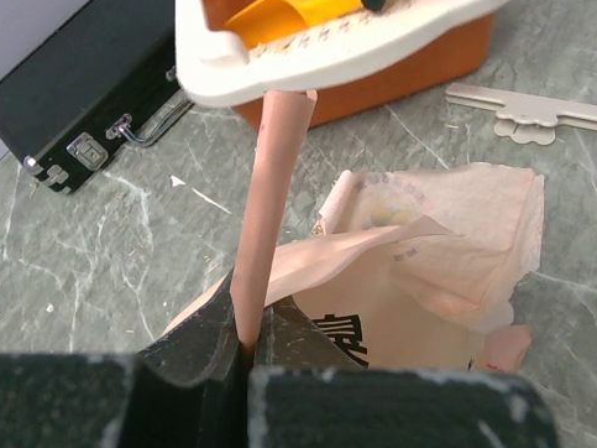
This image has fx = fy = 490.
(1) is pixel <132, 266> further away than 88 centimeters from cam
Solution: No.
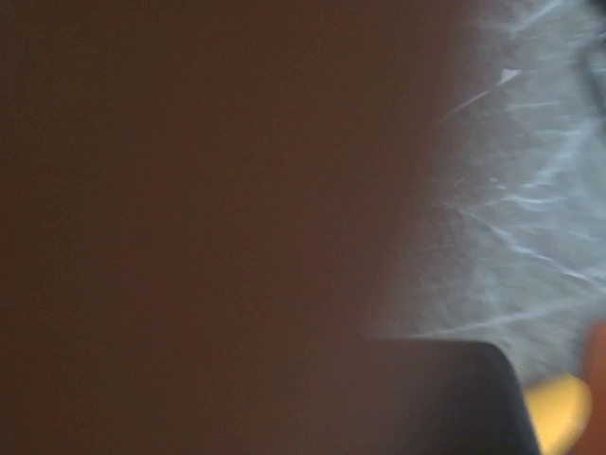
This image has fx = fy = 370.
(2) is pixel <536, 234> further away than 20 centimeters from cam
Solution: Yes.
